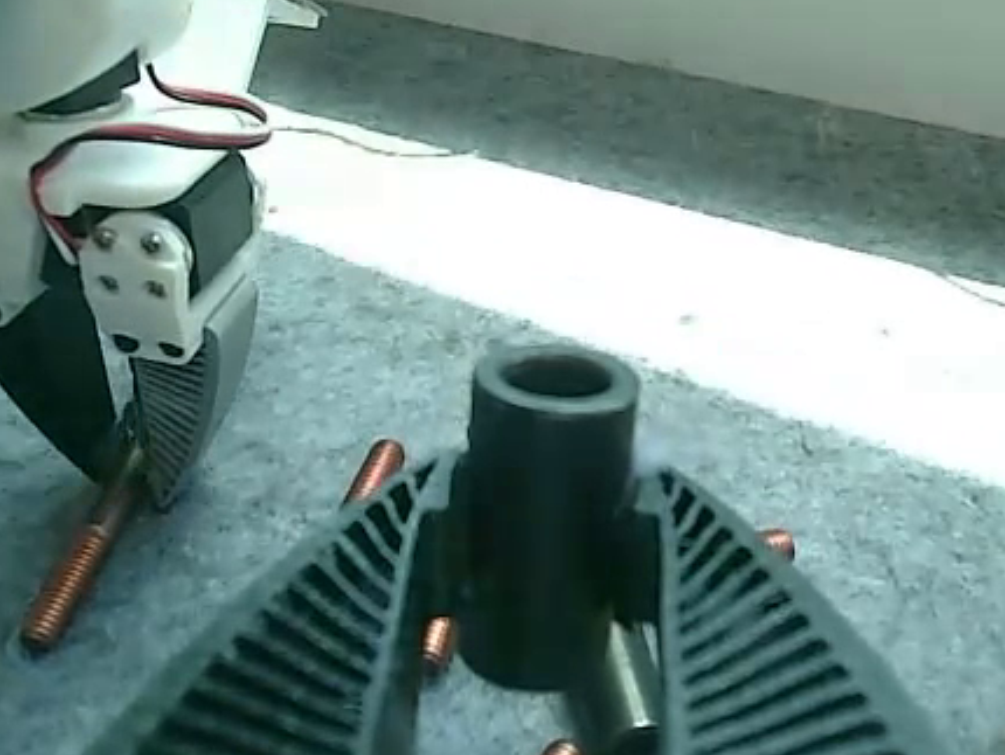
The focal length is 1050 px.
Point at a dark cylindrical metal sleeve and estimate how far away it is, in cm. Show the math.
Location: (545, 473)
Endpoints: (517, 685), (561, 347)
Apparent size = sqrt((561 - 517)**2 + (685 - 347)**2) = 341 px
Real size ~ 4.1 cm
Distance from the camera = focal length * real size / apparent size = 1050 * 4.1 / 341 = 12.6 cm
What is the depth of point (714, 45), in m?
0.484
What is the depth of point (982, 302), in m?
0.355
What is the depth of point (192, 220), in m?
0.217
